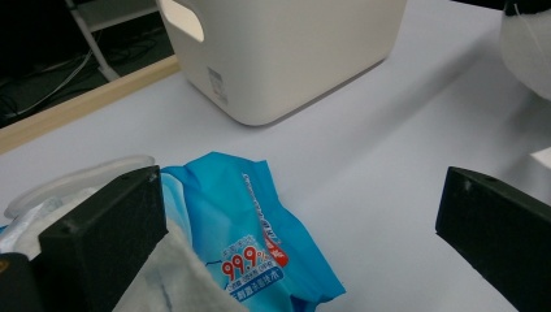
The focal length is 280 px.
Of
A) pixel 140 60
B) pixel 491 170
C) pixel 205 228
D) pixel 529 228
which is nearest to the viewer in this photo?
pixel 529 228

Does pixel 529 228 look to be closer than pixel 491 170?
Yes

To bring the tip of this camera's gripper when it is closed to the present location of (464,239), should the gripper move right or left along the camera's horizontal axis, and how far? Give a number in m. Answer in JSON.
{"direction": "right", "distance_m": 0.045}

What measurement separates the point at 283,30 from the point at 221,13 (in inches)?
1.99

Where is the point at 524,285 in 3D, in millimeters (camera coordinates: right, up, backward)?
(58, -30, -65)

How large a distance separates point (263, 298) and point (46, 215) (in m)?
0.096

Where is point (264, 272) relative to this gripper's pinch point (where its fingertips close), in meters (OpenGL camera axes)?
(-0.015, -0.047, -0.016)

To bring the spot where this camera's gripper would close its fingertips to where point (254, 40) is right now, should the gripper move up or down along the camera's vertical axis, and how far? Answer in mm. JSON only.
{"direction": "up", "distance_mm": 95}

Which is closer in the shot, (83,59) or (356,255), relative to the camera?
(356,255)

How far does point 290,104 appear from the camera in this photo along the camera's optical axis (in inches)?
11.34

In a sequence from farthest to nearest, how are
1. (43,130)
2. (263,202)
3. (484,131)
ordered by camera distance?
(43,130) > (484,131) > (263,202)

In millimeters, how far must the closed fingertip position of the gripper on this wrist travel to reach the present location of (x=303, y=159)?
149

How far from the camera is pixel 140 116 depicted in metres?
0.320

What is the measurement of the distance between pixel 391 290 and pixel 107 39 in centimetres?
240.9

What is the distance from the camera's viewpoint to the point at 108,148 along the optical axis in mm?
287

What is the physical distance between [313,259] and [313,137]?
14.1 centimetres

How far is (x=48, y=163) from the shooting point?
0.278 meters

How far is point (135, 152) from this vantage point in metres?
0.281

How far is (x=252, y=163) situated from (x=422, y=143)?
164 mm

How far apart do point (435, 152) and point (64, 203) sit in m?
0.272

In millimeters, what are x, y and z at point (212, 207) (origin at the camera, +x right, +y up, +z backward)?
(-34, -28, -153)

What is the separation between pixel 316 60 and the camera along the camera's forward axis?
10.76 inches

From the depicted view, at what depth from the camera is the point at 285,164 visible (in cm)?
25.7

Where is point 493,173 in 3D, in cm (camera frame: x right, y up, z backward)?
(18.4, -1.5, -23.5)

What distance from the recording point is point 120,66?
180.2cm

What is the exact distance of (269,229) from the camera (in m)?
0.171

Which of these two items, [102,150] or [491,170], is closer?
[491,170]
